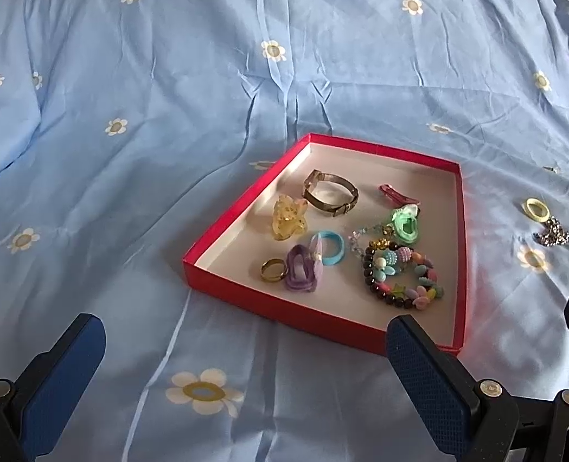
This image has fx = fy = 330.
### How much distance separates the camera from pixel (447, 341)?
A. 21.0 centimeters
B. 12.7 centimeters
A. 21.0 centimeters

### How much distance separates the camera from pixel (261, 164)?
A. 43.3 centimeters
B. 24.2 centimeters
A. 43.3 centimeters

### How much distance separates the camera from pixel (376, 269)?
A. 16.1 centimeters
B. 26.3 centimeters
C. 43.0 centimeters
B. 26.3 centimeters

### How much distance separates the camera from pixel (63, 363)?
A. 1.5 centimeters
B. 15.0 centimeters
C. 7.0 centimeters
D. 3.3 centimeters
C. 7.0 centimeters

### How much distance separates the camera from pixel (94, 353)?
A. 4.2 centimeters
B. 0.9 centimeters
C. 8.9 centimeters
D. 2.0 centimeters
C. 8.9 centimeters

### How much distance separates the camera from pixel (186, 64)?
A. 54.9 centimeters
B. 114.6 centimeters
A. 54.9 centimeters

